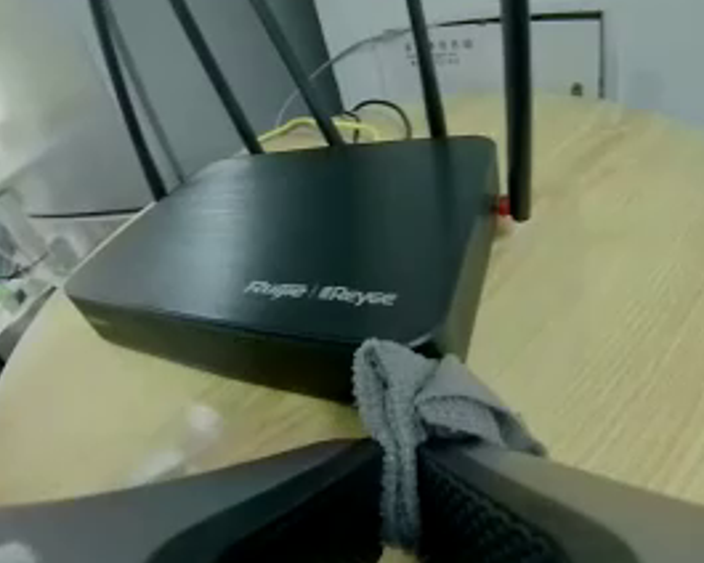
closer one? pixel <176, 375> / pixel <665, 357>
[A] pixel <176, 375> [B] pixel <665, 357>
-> [B]
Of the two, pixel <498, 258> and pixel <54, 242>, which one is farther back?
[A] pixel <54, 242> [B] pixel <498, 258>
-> [A]
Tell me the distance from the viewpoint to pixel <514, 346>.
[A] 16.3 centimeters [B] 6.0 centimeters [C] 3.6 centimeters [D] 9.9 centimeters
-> [A]
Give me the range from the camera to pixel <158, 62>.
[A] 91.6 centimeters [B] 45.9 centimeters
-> [B]
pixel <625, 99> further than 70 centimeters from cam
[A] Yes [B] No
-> [B]
